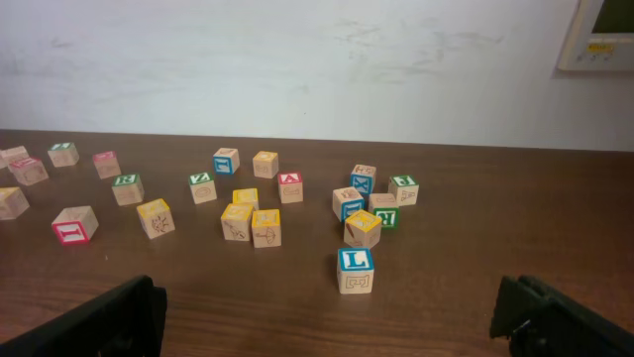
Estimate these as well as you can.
Query: which way from the plain wooden block at <236, 216> are the jaws in the image, right or left?
Options: left | right
Result: right
Query: State which side of the image the cube at <264, 222> should be moved toward to align with the gripper.
Options: right | left
Result: right
Query: Will moving the gripper forward by 40 cm undershoot the plain wooden block at <236, 216> at the fingertips?
Options: No | Yes
Result: No
Query: If the gripper moves 50 cm straight forward, do its fingertips overshoot the position level with the cube at <264, 222>?
Options: No | Yes
Result: Yes
